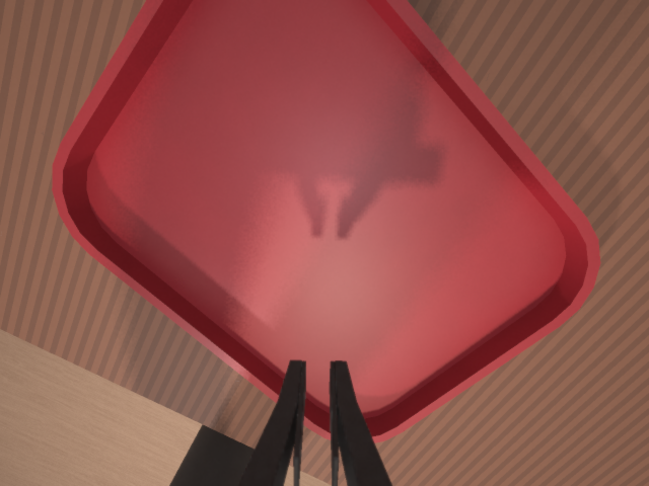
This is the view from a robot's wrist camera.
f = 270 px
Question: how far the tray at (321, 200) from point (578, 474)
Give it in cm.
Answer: 32.0 cm.

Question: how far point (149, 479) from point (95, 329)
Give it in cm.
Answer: 196.9 cm.

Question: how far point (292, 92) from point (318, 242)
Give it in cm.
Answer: 9.4 cm.

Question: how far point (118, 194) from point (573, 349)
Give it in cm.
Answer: 34.4 cm.

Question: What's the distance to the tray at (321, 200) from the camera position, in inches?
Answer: 7.0 in.

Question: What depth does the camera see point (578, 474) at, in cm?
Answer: 23.2 cm.

